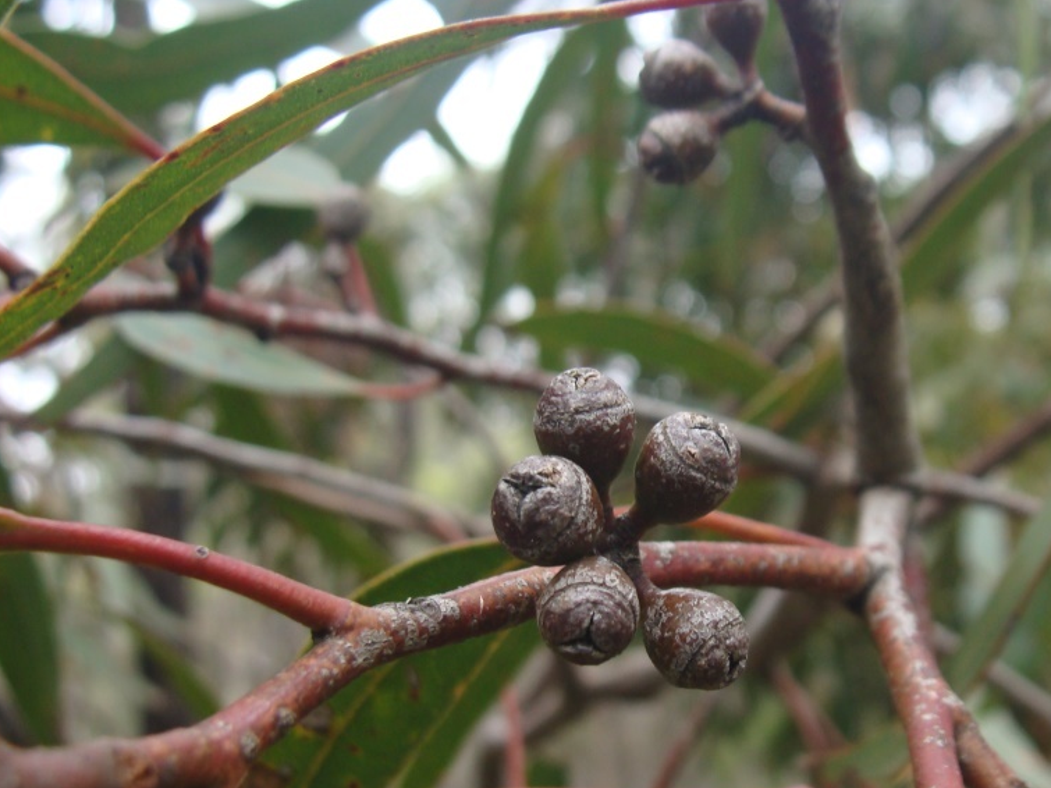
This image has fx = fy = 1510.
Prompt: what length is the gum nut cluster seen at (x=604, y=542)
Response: The real-world length of the gum nut cluster seen at (x=604, y=542) comes to approximately 2.2 centimeters.

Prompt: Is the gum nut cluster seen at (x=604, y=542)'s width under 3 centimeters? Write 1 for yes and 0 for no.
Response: 1

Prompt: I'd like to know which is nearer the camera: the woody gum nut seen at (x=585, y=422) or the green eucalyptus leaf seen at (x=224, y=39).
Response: Depth-wise, of the woody gum nut seen at (x=585, y=422) and the green eucalyptus leaf seen at (x=224, y=39), the nearer is the woody gum nut.

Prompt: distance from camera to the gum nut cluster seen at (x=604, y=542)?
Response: The camera's distance to the gum nut cluster seen at (x=604, y=542) comes out to 10.7 centimeters.

